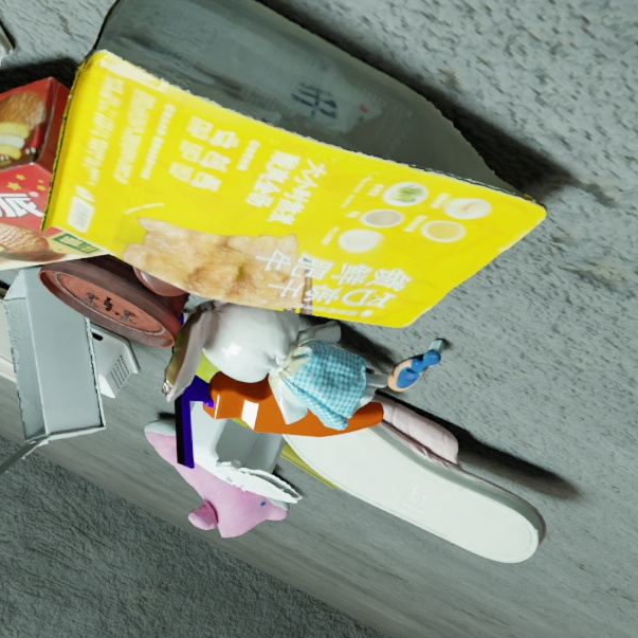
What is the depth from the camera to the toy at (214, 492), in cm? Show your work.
Edges: (150, 422), (279, 520)
True size across the view ≈ 24.0 cm
Size in the image = √((279 − 150)² + (520 − 422)²) = 162 px
Focal length ≈ 970 px
Depth = focal length × true size ÷ size in the image = 970 × 24.0 ÷ 162 = 143.7 cm
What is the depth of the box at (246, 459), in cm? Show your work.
Edges: (193, 450), (301, 495)
True size across the view ≈ 12.7 cm
Size in the image = √((301 − 193)² + (495 − 450)²) = 117 px
Depth = focal length × true size ÷ size in the image = 970 × 12.7 ÷ 117 = 105.3 cm
